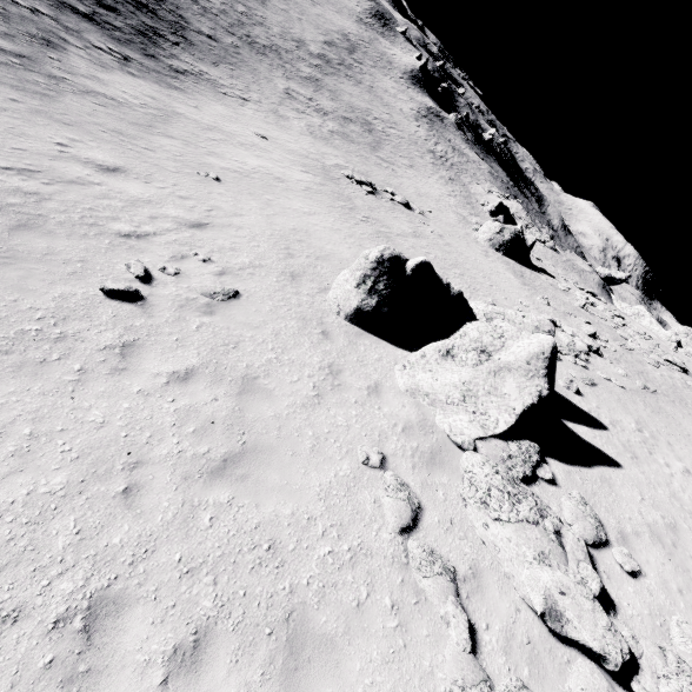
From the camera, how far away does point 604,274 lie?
5431 centimetres

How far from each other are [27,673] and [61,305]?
18.4ft

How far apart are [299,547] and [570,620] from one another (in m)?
4.35

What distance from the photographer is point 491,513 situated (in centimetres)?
701

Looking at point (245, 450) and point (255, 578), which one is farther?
point (245, 450)

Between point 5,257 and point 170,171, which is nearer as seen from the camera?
point 5,257

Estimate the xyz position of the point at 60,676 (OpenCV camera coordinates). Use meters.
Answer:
(-2.78, 3.22, 3.87)

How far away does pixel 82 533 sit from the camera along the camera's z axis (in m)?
4.78

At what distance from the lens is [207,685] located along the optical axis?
4190mm

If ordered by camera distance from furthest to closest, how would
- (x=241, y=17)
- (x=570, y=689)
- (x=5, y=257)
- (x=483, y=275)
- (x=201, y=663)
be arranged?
(x=241, y=17) > (x=483, y=275) > (x=5, y=257) > (x=570, y=689) > (x=201, y=663)

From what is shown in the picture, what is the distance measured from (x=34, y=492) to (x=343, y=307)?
778 centimetres

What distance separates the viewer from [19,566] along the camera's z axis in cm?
433

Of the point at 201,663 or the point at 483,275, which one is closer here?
the point at 201,663

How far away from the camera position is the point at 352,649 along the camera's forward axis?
4.91 metres

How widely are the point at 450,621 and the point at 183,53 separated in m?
36.1

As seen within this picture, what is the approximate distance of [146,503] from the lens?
5311 mm

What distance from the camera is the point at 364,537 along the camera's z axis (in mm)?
6093

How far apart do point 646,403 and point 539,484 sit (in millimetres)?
9909

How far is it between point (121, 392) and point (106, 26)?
26.0 metres

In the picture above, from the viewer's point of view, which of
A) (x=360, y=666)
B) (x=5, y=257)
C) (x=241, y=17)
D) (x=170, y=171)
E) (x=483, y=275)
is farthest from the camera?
(x=241, y=17)

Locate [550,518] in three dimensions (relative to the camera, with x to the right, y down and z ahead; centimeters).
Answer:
(402, 337, 734)

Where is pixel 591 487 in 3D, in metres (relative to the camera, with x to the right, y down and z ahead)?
(5.96, 3.42, 9.02)

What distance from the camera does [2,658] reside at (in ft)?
12.5
